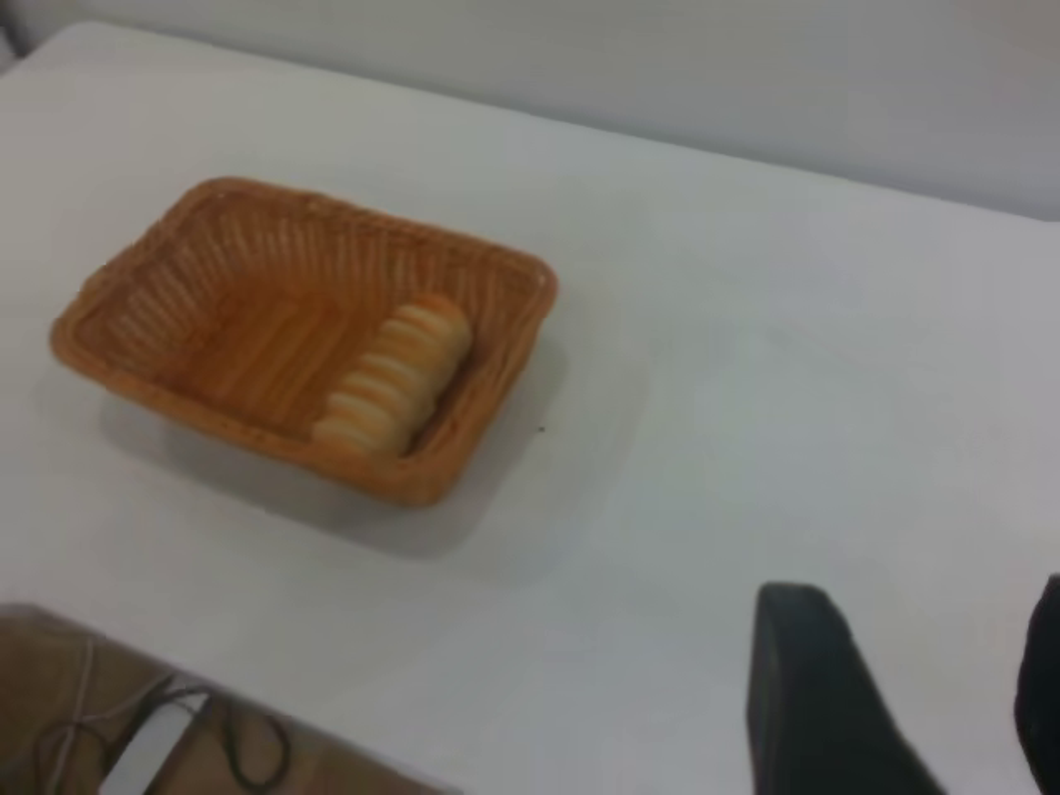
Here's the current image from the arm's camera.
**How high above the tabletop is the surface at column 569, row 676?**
~0.0 cm.

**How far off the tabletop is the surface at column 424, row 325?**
~6.5 cm.

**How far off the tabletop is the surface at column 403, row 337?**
~6.9 cm.

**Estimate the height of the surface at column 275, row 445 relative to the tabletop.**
~7.9 cm.

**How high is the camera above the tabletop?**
~55.6 cm.

